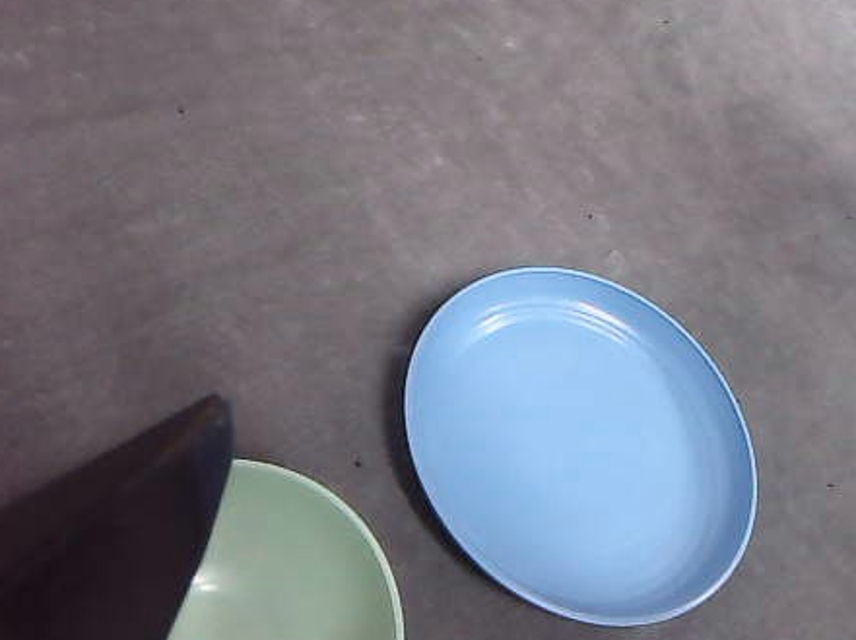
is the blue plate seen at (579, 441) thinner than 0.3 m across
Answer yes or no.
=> yes
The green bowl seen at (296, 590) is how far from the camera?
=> approximately 37.2 cm
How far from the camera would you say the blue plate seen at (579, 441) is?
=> approximately 47.4 cm
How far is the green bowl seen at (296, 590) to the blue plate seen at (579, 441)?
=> approximately 16.2 cm
